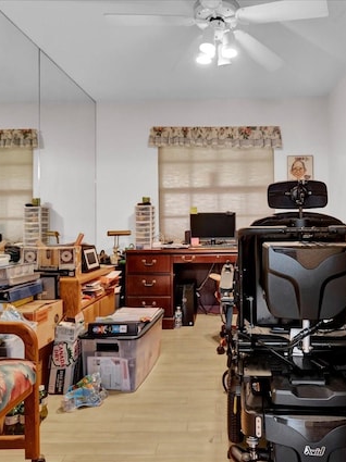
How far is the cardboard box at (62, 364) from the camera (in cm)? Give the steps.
Opposite edges: (67, 342), (62, 394)
True size ≈ 33.0 cm
Size in pixels = √((67 - 62)² + (394 - 342)²) = 52 px
Focal length ≈ 350 px
Depth = focal length × true size / size in pixels = 350 × 33.0 / 52 = 222.1 cm
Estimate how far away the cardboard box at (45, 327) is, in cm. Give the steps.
Opposite edges: (40, 299), (40, 348)
True size ≈ 29.6 cm
Size in pixels = 348 - 299 = 49 px
Depth = focal length × true size / size in pixels = 350 × 29.6 / 49 = 211.4 cm
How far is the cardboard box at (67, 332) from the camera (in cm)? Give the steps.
Opposite edges: (54, 331), (84, 331)
True size ≈ 19.3 cm
Size in pixels = 84 - 54 = 30 px
Depth = focal length × true size / size in pixels = 350 × 19.3 / 30 = 225.2 cm
